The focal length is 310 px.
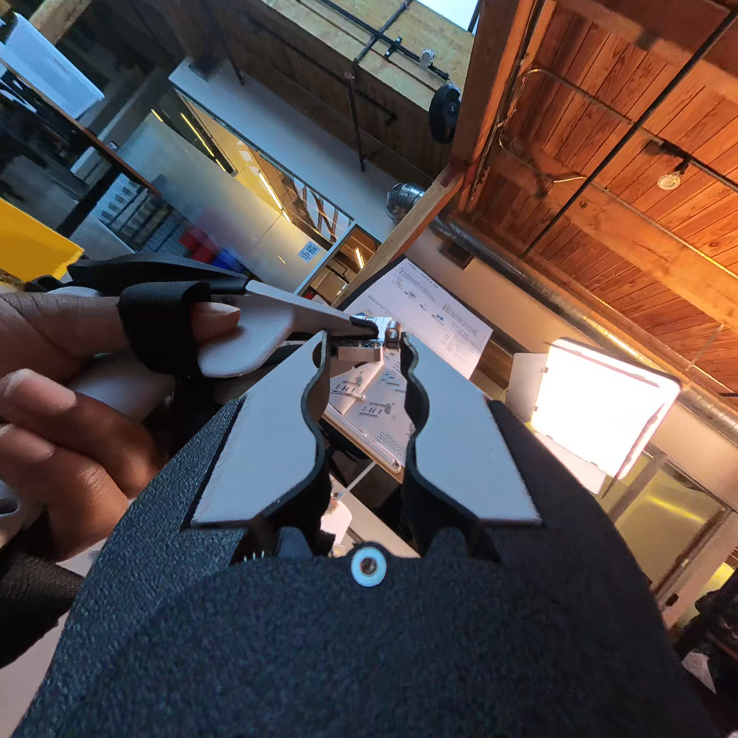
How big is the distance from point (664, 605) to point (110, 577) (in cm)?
566.9

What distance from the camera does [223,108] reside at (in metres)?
4.38

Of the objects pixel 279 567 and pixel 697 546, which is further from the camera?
pixel 697 546

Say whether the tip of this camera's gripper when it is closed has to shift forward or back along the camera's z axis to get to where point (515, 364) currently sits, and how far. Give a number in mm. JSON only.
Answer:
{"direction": "forward", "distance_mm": 510}

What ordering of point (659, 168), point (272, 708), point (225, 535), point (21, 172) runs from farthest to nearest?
point (21, 172) → point (659, 168) → point (225, 535) → point (272, 708)

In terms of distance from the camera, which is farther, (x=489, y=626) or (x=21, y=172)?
(x=21, y=172)

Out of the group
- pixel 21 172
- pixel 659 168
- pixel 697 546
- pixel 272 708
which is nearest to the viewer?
pixel 272 708

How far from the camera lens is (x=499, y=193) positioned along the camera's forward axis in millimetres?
3550

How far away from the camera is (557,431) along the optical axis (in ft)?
2.39

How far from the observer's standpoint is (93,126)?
4568 mm

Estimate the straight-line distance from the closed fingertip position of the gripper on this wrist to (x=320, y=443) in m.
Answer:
0.08

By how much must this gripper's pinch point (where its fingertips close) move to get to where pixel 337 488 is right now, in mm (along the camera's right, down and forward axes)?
(-71, 280, 537)

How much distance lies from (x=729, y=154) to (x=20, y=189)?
5.84 meters

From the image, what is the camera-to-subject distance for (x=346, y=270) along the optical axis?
477.0 centimetres

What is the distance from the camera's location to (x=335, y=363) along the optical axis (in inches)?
6.36

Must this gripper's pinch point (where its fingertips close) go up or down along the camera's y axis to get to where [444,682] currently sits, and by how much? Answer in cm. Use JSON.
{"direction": "down", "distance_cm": 5.5}

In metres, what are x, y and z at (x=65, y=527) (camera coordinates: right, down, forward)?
(-0.091, 0.048, 0.093)

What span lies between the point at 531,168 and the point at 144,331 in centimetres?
357.7

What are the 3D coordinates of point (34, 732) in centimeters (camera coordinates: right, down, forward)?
(-4.2, 4.6, 3.9)

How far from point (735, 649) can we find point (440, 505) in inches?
151.53

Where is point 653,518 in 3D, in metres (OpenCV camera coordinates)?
(3.576, 1.881, 3.890)

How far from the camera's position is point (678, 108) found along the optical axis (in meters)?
1.97

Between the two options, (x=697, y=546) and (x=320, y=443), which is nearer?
(x=320, y=443)

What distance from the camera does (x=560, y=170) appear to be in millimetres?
2790

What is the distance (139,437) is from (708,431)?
5404 mm

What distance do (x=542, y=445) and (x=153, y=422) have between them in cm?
14.4

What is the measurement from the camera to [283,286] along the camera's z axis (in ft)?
15.02
